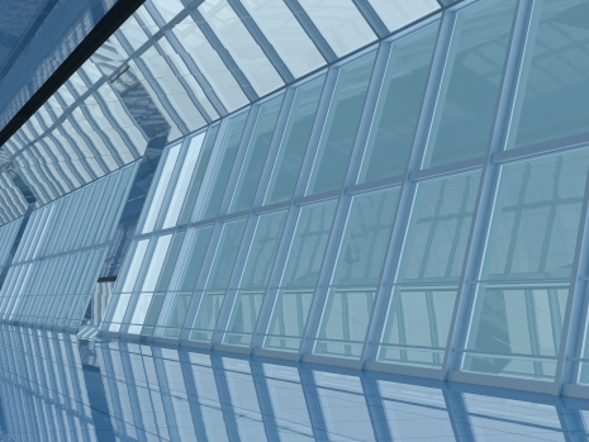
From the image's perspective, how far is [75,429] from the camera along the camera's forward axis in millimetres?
7015

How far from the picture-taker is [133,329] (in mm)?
23282

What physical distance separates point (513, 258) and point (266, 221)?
9.08 metres

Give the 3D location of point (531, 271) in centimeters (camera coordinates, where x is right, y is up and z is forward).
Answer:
(834, -165, 3992)

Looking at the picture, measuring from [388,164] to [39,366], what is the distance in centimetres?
2481

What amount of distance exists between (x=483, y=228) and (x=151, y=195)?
1258 centimetres

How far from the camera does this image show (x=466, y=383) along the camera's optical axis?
11351 mm

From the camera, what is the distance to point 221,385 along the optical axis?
10799 millimetres

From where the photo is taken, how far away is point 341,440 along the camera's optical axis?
658cm

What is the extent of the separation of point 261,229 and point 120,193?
16.4 meters

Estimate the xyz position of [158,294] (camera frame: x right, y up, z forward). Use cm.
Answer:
(-483, -242, 4086)

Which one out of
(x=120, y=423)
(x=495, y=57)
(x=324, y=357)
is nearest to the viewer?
(x=120, y=423)

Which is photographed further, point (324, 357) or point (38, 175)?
point (38, 175)

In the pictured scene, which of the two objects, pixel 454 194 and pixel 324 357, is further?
pixel 454 194

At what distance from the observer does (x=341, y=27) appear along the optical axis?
567 inches

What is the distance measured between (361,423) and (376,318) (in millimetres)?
6245

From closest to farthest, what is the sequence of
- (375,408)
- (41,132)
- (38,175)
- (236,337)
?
(375,408) → (41,132) → (38,175) → (236,337)

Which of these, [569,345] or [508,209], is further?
[508,209]

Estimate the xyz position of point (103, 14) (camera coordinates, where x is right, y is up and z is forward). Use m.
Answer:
(-2.04, 2.12, 11.33)

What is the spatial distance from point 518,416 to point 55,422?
3093mm

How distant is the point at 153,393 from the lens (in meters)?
9.85

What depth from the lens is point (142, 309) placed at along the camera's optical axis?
23364 millimetres

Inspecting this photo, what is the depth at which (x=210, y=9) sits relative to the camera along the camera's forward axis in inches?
462
